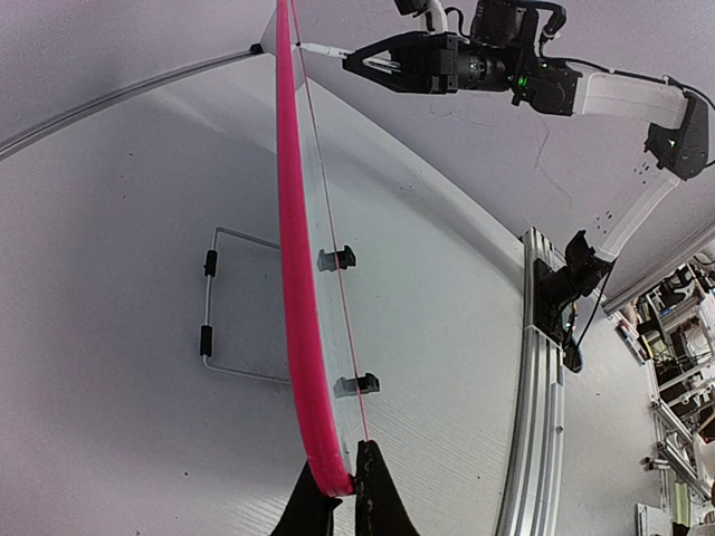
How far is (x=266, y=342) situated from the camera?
0.354m

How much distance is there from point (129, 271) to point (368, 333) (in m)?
0.261

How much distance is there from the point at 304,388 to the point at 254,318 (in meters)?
0.312

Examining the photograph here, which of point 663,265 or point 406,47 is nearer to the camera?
point 406,47

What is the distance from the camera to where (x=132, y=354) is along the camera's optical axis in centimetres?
27.9

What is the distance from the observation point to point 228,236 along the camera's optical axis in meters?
0.405

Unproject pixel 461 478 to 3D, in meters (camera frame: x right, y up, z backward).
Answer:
(0.125, -0.239, -0.360)

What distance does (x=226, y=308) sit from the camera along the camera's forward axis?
352mm

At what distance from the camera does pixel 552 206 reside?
73.8cm

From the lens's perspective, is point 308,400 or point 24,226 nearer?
point 308,400

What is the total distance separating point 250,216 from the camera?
437 millimetres

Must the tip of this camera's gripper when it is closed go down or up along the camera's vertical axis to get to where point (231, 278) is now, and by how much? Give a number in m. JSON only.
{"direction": "up", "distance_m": 0.034}

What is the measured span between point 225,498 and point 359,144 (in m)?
0.584

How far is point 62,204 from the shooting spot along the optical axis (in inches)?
12.41

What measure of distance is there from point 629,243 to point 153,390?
929 millimetres

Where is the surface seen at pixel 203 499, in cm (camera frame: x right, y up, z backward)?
(-11.2, -18.5, -24.1)

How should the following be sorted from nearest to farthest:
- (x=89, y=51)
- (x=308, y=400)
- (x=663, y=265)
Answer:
(x=308, y=400) → (x=89, y=51) → (x=663, y=265)

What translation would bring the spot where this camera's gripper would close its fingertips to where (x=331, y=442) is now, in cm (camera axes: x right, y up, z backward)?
(-0.3, 1.8, 2.9)

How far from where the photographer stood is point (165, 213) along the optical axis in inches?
14.93

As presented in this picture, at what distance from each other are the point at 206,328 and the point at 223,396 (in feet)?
0.210

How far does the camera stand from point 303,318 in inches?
2.59

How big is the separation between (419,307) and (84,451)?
0.408m

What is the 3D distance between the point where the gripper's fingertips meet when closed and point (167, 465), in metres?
0.231

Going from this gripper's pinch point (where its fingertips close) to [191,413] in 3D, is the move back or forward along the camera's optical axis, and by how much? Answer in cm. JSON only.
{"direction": "forward", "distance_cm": 18.5}

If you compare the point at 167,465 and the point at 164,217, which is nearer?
the point at 167,465

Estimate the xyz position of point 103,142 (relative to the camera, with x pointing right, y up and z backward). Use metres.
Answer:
(-0.302, 0.147, -0.388)

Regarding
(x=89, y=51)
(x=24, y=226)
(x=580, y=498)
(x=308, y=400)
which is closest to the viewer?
(x=308, y=400)
